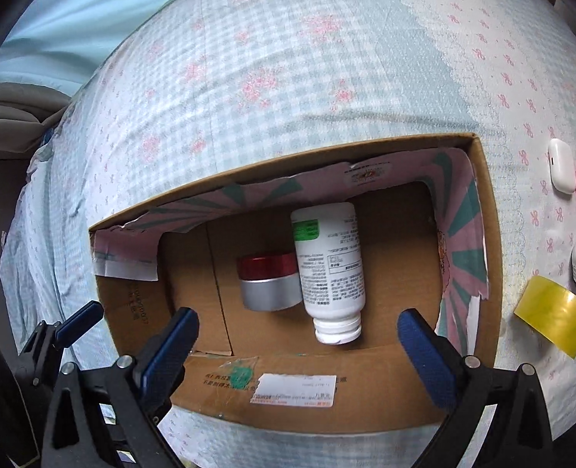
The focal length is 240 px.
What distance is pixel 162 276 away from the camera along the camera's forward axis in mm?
254

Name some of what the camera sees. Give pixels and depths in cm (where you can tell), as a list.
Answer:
- yellow tape roll (554, 321)
- white earbud case (562, 165)
- open cardboard box (489, 219): 8.2 cm
- green label (306, 230): 16.2 cm
- red lid (267, 266): 17.4 cm

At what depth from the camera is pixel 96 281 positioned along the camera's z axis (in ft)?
0.577

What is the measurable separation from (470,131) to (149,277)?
1.185ft

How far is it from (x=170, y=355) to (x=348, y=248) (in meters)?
0.126

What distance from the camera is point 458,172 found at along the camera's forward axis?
0.103 metres

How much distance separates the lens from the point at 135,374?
0.060 meters

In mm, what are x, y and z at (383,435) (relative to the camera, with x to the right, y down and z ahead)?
(59, 127, 99)

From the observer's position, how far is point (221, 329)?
0.791 feet

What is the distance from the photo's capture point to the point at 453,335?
0.130 meters

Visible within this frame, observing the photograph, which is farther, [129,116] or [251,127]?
[129,116]

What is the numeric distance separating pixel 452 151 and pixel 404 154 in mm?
27

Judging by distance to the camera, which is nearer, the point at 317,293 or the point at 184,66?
the point at 317,293

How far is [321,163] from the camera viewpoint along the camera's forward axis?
0.110 meters

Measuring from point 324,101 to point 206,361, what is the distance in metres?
0.290

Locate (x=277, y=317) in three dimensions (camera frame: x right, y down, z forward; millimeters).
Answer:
(-11, 80, 220)

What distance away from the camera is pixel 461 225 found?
115 millimetres

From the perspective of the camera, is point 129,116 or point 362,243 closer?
point 362,243
